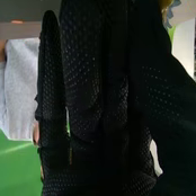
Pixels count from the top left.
(1) For the green cloth at <2, 170> and point <4, 47>, which is farther from the camera?
Solution: green cloth at <2, 170>
(2) Calculate the distance from point <4, 47> to the green cloth at <2, 170>. Measure in centimeters.
Solution: 73.2
(3) Measure point <4, 160> to point <30, 149>, straight line. Measure in centimeters.
Solution: 21.7
